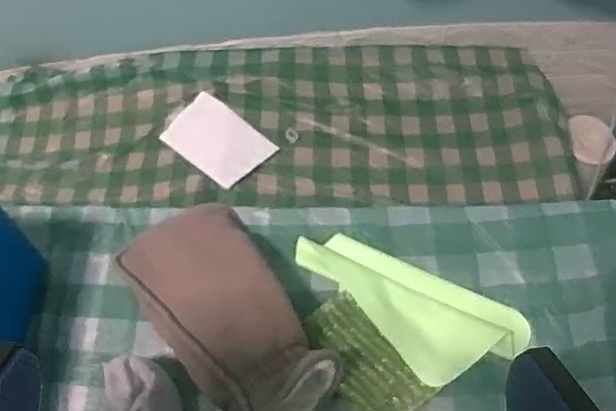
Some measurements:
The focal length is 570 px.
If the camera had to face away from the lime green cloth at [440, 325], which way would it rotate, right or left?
left

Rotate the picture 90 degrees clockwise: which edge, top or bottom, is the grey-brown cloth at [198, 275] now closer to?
top

